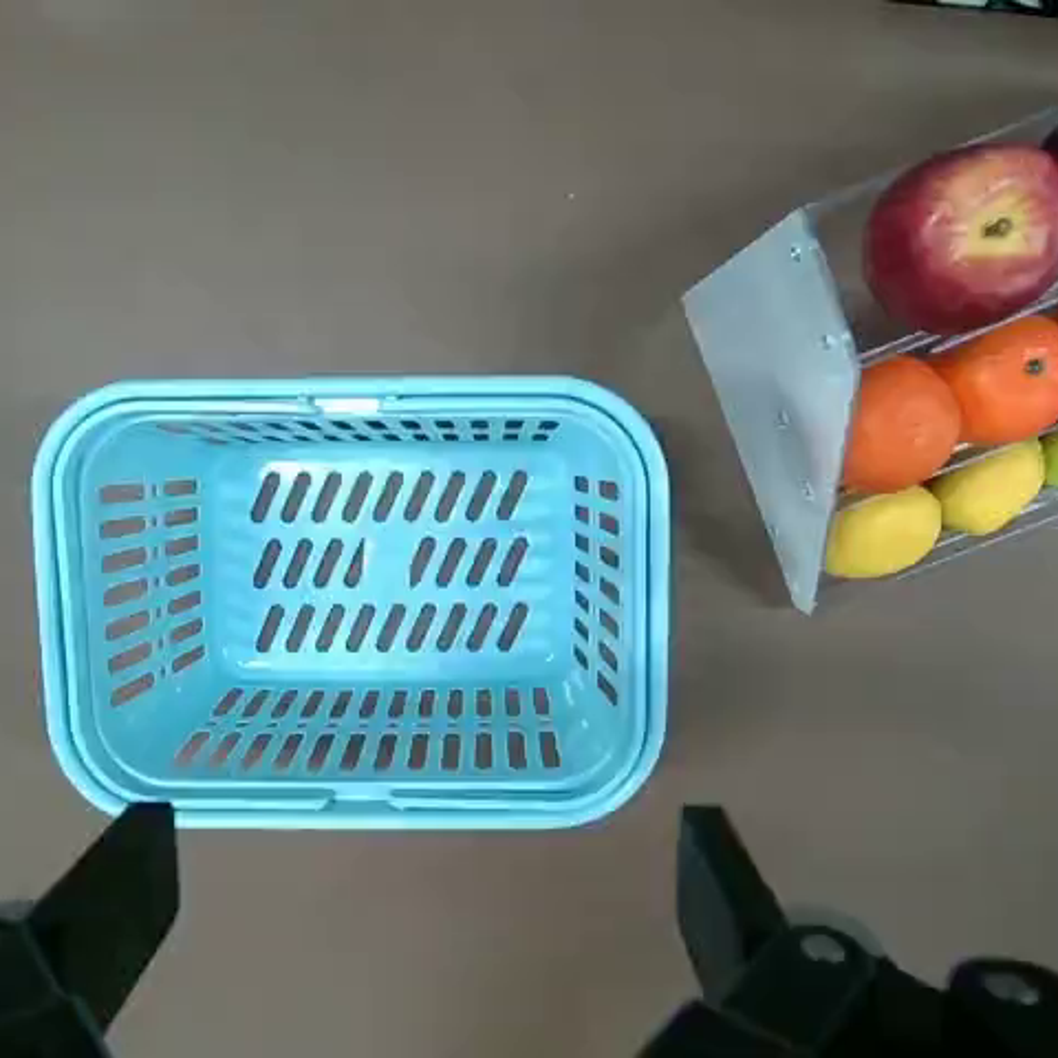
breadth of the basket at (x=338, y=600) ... 12.5 inches.
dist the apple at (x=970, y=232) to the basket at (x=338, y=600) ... 17.2 inches.
